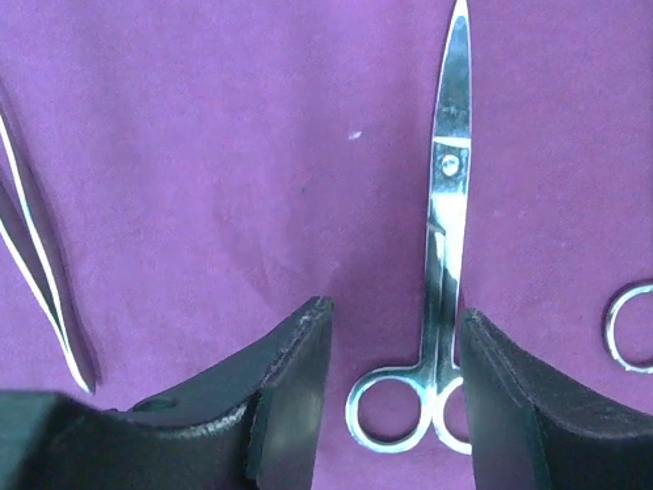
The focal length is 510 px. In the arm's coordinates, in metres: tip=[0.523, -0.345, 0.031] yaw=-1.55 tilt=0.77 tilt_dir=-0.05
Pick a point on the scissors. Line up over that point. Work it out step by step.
Scissors: pixel (433, 377)
Where the gripper would land: (393, 311)
Error right in the picture ≈ 0.014 m
Error up in the picture ≈ -0.020 m
Picture right, in the arm's axes = (cos(yaw), sin(yaw)) = (cos(-1.55), sin(-1.55)) = (0.021, -1.000)
Picture up, in the arm's axes = (-sin(yaw), cos(yaw)) = (1.000, 0.021)
Move = error right × picture right + error up × picture up = 0.014 × (0.021, -1.000) + (-0.020) × (1.000, 0.021) = (-0.020, -0.014) m
Target = tip + move = (0.523, -0.345) + (-0.020, -0.014) = (0.503, -0.359) m
Length of the move = √((-0.020)² + (-0.014)²) = 0.024 m
Lined up before moving (within 0.02 m)? 0.024 ≥ 0.02, so no
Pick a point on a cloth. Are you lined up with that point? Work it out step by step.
Cloth: pixel (220, 94)
Where the gripper would land: (393, 311)
Error right in the picture ≈ -0.048 m
Error up in the picture ≈ 0.061 m
Picture right, in the arm's axes = (cos(yaw), sin(yaw)) = (cos(-1.55), sin(-1.55)) = (0.021, -1.000)
Picture up, in the arm's axes = (-sin(yaw), cos(yaw)) = (1.000, 0.021)
Move = error right × picture right + error up × picture up = -0.048 × (0.021, -1.000) + 0.061 × (1.000, 0.021) = (0.060, 0.049) m
Target = tip + move = (0.523, -0.345) + (0.060, 0.049) = (0.583, -0.296) m
Length of the move = √(0.060² + 0.049²) = 0.077 m
Lined up (within 0.02 m)? 0.077 ≥ 0.02, so no
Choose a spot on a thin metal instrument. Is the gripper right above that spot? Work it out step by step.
Thin metal instrument: pixel (30, 246)
Where the gripper would land: (393, 311)
Error right in the picture ≈ -0.102 m
Error up in the picture ≈ 0.018 m
Picture right, in the arm's axes = (cos(yaw), sin(yaw)) = (cos(-1.55), sin(-1.55)) = (0.021, -1.000)
Picture up, in the arm's axes = (-sin(yaw), cos(yaw)) = (1.000, 0.021)
Move = error right × picture right + error up × picture up = -0.102 × (0.021, -1.000) + 0.018 × (1.000, 0.021) = (0.016, 0.102) m
Target = tip + move = (0.523, -0.345) + (0.016, 0.102) = (0.539, -0.243) m
Length of the move = √(0.016² + 0.102²) = 0.103 m
Lined up (within 0.02 m)? 0.103 ≥ 0.02, so no
